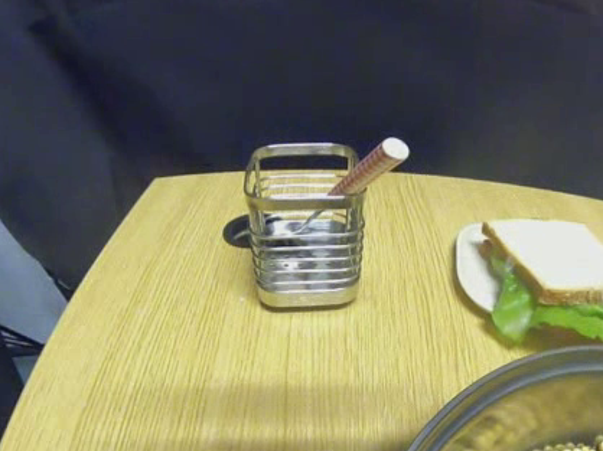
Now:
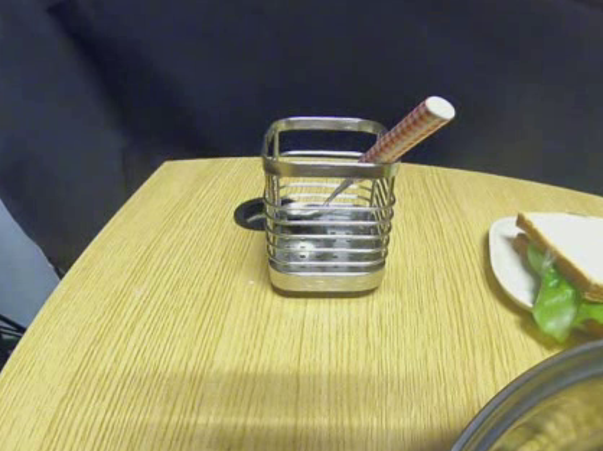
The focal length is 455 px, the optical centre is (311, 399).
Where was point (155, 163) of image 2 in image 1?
[145, 180]
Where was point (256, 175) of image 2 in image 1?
[240, 194]
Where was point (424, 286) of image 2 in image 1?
[396, 295]
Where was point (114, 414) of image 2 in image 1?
[130, 424]
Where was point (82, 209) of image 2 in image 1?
[79, 226]
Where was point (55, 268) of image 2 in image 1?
[58, 285]
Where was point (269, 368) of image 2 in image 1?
[260, 378]
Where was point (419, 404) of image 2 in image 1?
[390, 405]
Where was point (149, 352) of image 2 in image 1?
[155, 368]
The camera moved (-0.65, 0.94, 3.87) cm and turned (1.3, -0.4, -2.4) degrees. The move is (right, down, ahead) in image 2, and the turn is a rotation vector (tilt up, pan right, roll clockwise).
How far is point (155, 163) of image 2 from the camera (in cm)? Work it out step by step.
In image 1: (145, 180)
Lens distortion: too large to triangulate
Depth ≈ 52.5 cm
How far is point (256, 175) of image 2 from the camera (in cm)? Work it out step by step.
In image 1: (240, 194)
Lens distortion: too large to triangulate
Depth ≈ 41.2 cm
